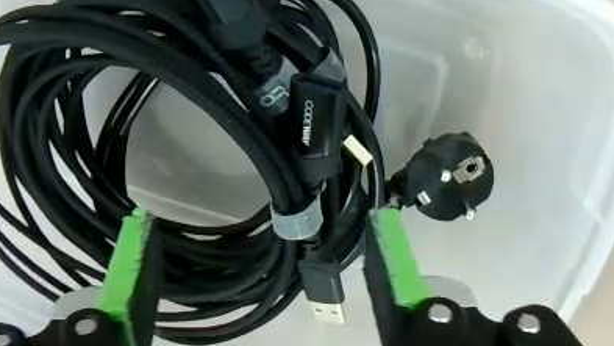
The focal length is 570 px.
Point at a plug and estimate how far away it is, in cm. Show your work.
Location: (447, 177)
Edge pixels: (420, 210), (478, 146)
Apparent size = √((478 − 420)² + (210 − 146)²) = 86 px
Actual size ≈ 3.6 cm
Depth = focal length × actual size ÷ apparent size = 570 × 3.6 ÷ 86 = 23.9 cm
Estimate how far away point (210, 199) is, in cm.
29.2
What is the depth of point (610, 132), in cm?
15.4
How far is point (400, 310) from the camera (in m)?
0.110
